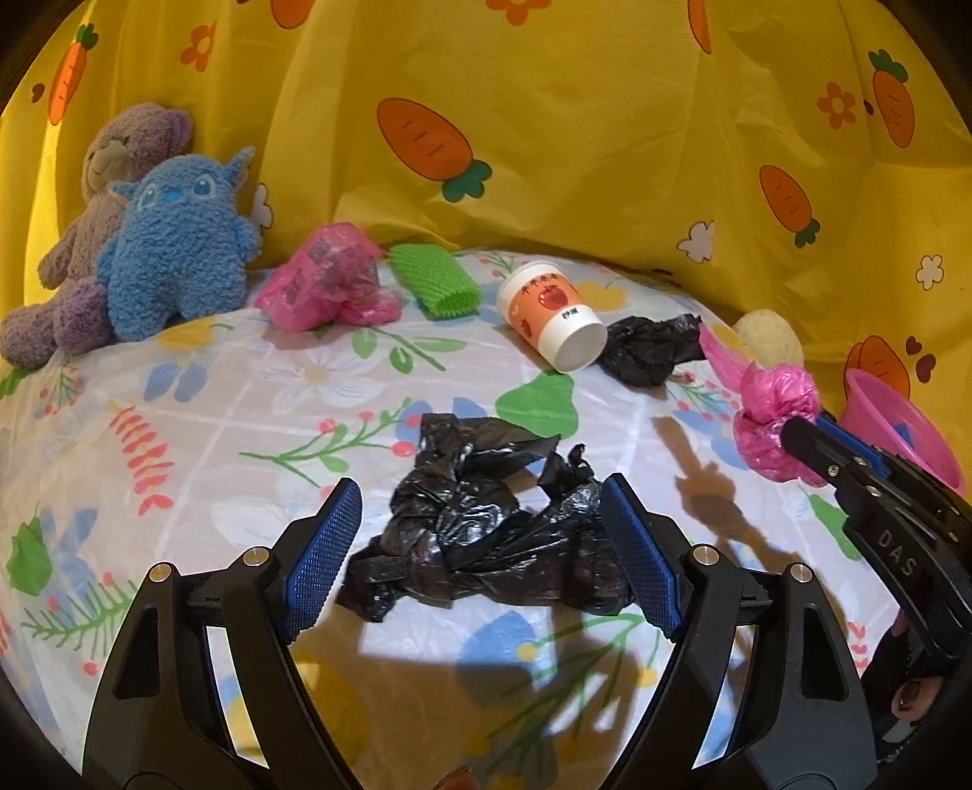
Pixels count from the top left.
How wide do my fingers need to spread to hold the paper cup @ (538, 300), in mm?

Looks like 57 mm.

How far away from the viewer does the paper cup @ (538, 300) sit, in mm?

Roughly 289 mm.

What's the depth to the black plastic bag @ (643, 352), in mm?

Somewhere near 269 mm.

From where this photo was taken, how far away is the blue plush @ (180, 251), in mm?

About 250 mm from the camera.

longest dimension the paper cup @ (538, 300)
[mm]

That's around 101 mm.

